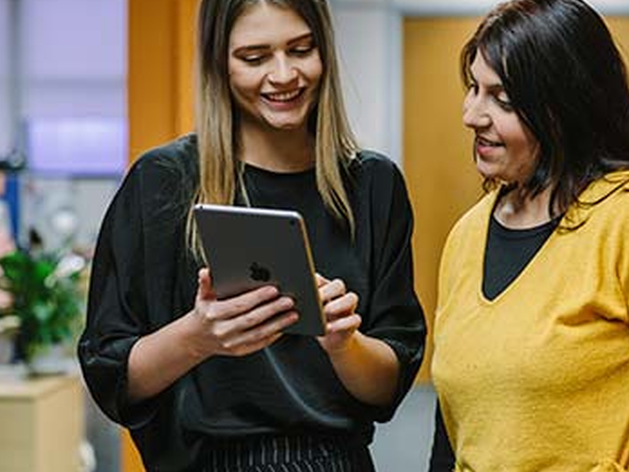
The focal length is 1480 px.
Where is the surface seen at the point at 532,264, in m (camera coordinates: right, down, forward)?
(0.20, 0.03, 1.33)

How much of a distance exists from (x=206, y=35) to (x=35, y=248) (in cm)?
295

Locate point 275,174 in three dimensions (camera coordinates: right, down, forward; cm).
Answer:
(-4, -6, 154)

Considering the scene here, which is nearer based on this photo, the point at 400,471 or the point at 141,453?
the point at 141,453

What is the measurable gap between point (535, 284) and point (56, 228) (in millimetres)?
4789

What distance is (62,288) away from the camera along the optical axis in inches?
154

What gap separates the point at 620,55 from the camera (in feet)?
4.40

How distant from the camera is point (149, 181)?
1.53 metres

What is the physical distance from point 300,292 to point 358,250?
172 millimetres

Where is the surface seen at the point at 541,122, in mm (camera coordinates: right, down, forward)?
(200, -101, 1308)

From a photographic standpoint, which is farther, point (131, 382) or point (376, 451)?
point (376, 451)

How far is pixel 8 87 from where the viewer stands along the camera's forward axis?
1033 cm

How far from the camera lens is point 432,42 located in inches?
257

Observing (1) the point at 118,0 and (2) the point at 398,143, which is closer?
(2) the point at 398,143

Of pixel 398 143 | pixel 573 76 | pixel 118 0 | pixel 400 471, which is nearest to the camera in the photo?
pixel 573 76

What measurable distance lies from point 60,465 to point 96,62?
666cm

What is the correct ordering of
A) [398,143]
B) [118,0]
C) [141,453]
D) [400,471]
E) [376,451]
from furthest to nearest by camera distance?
[118,0]
[398,143]
[400,471]
[376,451]
[141,453]

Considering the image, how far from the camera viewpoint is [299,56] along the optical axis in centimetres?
148

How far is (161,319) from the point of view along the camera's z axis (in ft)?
5.03

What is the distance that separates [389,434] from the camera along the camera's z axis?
232 cm

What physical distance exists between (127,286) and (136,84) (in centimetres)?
236

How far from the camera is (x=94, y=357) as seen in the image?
4.96 feet

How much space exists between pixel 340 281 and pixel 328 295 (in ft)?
0.13
